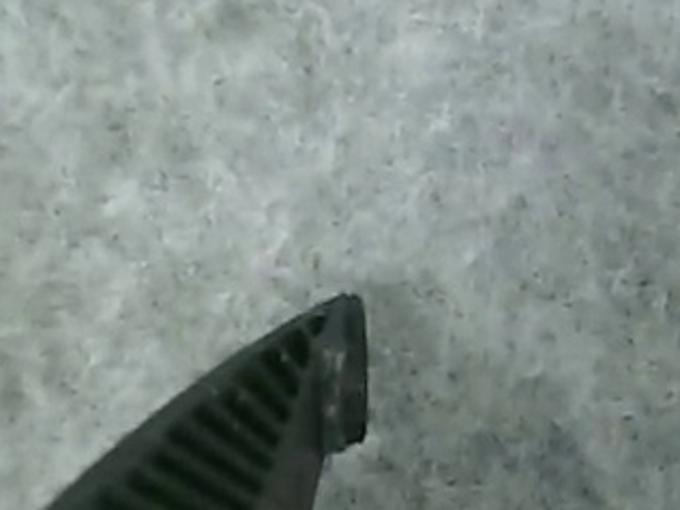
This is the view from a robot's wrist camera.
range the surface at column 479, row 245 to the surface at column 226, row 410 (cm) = 5
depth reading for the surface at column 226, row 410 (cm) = 11
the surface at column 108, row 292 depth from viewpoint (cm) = 13
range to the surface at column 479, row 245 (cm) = 14
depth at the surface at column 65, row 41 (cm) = 13
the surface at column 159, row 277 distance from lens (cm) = 13
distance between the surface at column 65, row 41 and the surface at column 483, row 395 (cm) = 8
